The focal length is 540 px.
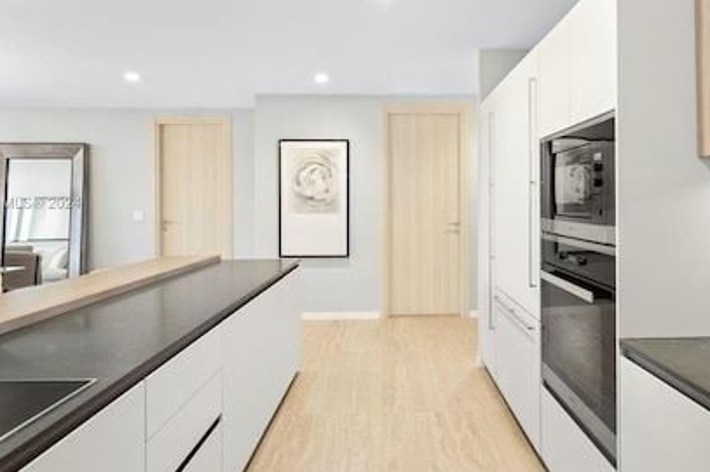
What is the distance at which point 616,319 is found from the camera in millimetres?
1581

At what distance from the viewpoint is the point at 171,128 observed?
681cm

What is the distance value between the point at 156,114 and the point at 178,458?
5.82 metres

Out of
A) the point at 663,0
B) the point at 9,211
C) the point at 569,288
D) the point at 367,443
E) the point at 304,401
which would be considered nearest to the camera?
the point at 663,0

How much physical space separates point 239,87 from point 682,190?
475 cm

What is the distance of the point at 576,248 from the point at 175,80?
450 cm

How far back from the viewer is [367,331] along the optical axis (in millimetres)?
5272

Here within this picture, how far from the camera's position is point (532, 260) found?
8.12ft

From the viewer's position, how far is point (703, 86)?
4.89ft

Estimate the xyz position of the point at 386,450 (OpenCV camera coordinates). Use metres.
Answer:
(0.17, 1.07, 2.77)

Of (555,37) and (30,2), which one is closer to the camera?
(555,37)

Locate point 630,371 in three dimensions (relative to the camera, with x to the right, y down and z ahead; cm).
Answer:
(81, 40, 151)

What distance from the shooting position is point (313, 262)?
586 cm

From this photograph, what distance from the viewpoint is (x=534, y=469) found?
2487 millimetres

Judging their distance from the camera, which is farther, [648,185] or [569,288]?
[569,288]

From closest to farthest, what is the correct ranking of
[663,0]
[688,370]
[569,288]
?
1. [688,370]
2. [663,0]
3. [569,288]

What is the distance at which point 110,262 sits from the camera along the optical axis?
689cm

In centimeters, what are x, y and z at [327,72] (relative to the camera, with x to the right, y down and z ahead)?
(-23, -146, 474)

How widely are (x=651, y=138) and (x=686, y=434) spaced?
2.74ft

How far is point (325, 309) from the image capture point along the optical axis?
5.85m

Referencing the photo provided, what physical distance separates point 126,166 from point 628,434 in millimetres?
6521

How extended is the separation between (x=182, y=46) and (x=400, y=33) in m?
1.68

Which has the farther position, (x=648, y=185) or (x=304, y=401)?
(x=304, y=401)
